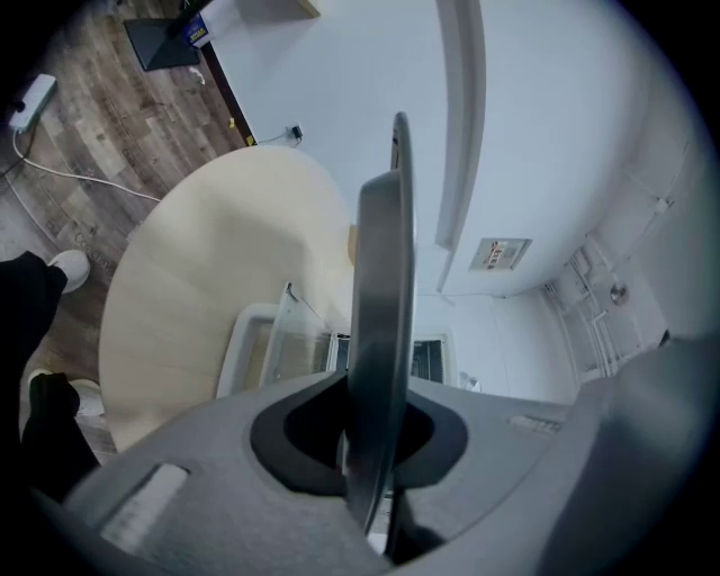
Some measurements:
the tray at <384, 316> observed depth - 6.8 centimetres
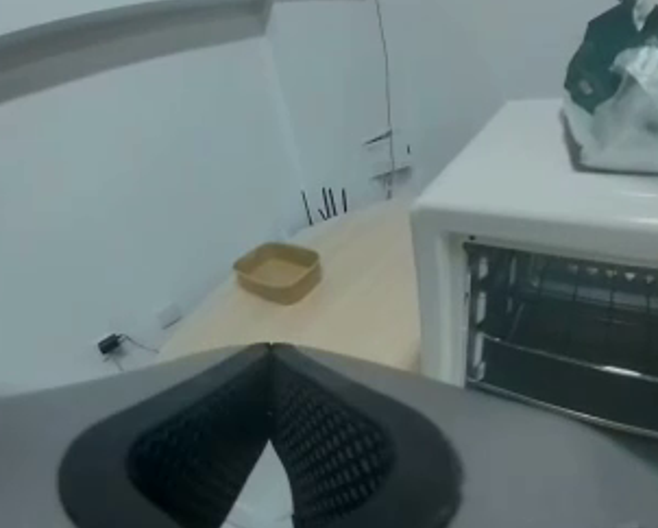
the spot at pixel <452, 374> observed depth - 25.0 centimetres
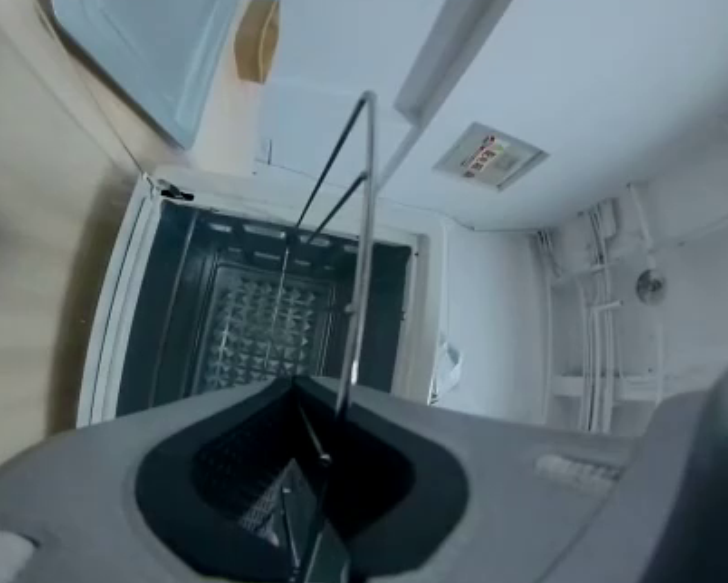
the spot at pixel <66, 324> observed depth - 11.8 centimetres
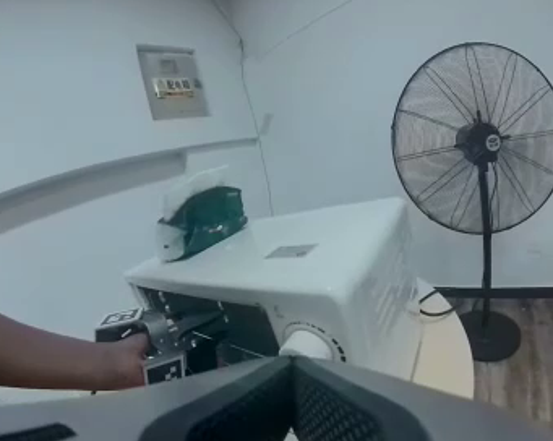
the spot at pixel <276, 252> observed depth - 24.9 centimetres
